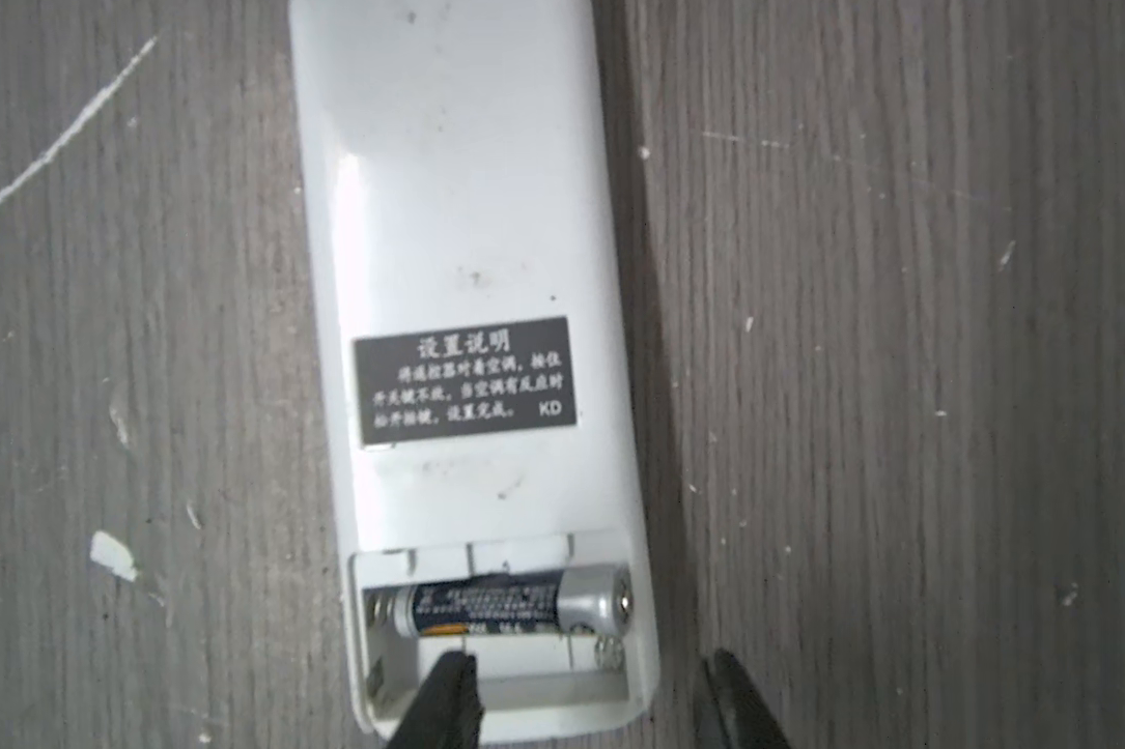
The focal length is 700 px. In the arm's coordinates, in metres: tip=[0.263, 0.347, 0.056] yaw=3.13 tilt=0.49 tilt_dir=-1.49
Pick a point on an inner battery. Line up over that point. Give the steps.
Inner battery: pixel (556, 602)
Spot straight below the gripper: (592, 622)
Offset right in the picture: about -0.006 m
Offset up in the picture: about 0.002 m
Picture right, in the arm's axes = (cos(yaw), sin(yaw)) = (cos(3.13), sin(3.13)) = (-1.000, 0.012)
Picture up, in the arm's axes = (-sin(yaw), cos(yaw)) = (-0.012, -1.000)
Move = offset right * picture right + offset up * picture up = -0.006 * (-1.000, 0.012) + 0.002 * (-0.012, -1.000) = (0.006, -0.002) m
Target = tip + move = (0.263, 0.347) + (0.006, -0.002) = (0.269, 0.345) m
Distance to move = sqrt(0.006^2 + (-0.002)^2) = 0.006 m
Already lined up (within 0.02 m)? 0.006 < 0.02, so yes
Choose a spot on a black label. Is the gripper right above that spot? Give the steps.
Black label: pixel (459, 381)
Spot straight below the gripper: (592, 622)
Offset right in the picture: about -0.022 m
Offset up in the picture: about 0.036 m
Picture right, in the arm's axes = (cos(yaw), sin(yaw)) = (cos(3.13), sin(3.13)) = (-1.000, 0.012)
Picture up, in the arm's axes = (-sin(yaw), cos(yaw)) = (-0.012, -1.000)
Move = offset right * picture right + offset up * picture up = -0.022 * (-1.000, 0.012) + 0.036 * (-0.012, -1.000) = (0.022, -0.036) m
Target = tip + move = (0.263, 0.347) + (0.022, -0.036) = (0.285, 0.311) m
Distance to move = sqrt(0.022^2 + (-0.036)^2) = 0.042 m
Lined up (within 0.02 m)? 0.042 >= 0.02, so no
